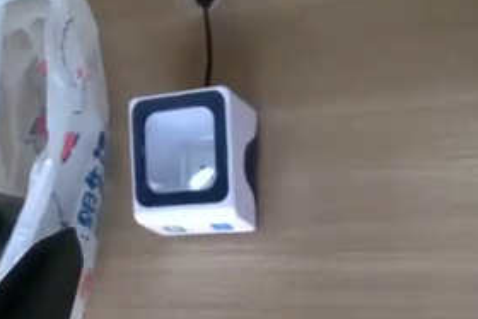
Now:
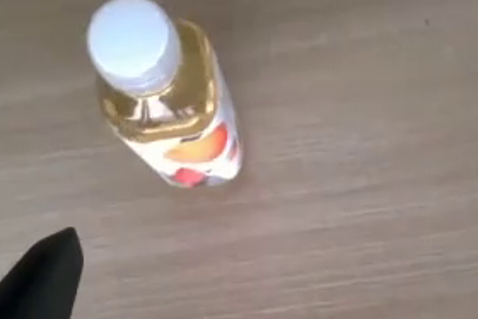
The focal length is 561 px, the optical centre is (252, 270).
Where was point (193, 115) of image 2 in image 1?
out of view
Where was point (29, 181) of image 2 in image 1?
[437, 186]
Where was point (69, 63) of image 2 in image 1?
out of view
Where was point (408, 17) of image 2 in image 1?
out of view
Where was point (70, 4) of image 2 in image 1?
out of view
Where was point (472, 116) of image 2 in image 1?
out of view
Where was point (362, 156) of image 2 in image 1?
out of view
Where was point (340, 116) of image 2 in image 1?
out of view
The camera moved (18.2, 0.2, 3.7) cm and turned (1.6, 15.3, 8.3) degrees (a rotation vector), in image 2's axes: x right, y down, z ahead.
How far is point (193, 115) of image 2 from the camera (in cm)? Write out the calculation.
Same point in image 1: out of view, so can't triangulate
Estimated depth: about 28.2 cm
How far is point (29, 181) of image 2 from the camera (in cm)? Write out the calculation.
Same point in image 1: (437, 186)
Lens distortion: small
Corrected for the turn = (437, 186) rotated by (-1.6, -15.3, -8.3) degrees = (269, 192)
Shift in x = 269 - 29 = 240 px
Pixels from centre = 269 - 252 = 17 px
Depth = (focal length * move right - pixels from centre * move ahead) / shift = (561 * 18.2 - 17 * 3.7) / 240 = (10210.2 - 62.9) / 240 = 10147.3 / 240 = 42.3 cm
